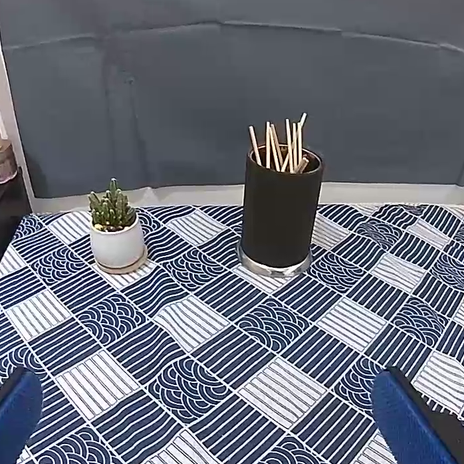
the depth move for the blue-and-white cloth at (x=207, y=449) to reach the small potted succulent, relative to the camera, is farther
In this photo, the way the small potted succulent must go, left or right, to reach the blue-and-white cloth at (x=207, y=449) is right.
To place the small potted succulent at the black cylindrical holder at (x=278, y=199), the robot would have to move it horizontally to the right in the image.
